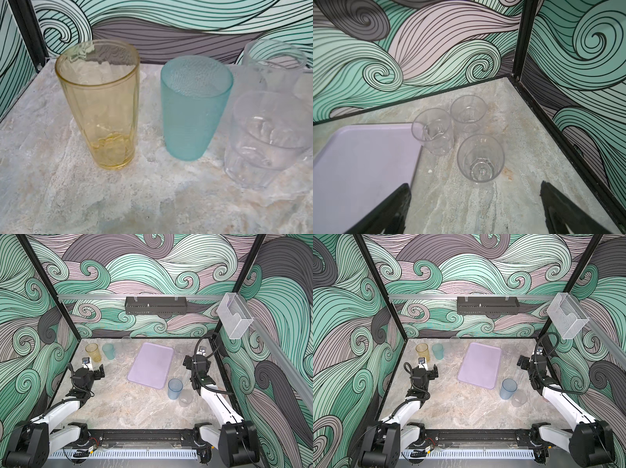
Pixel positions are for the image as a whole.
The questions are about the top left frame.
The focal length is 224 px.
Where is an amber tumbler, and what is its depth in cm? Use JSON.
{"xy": [101, 105], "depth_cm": 21.4}
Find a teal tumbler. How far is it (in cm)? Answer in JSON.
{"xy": [192, 110], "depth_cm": 23.4}
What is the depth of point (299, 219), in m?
0.254
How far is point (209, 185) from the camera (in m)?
0.286
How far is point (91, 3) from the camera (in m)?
0.456
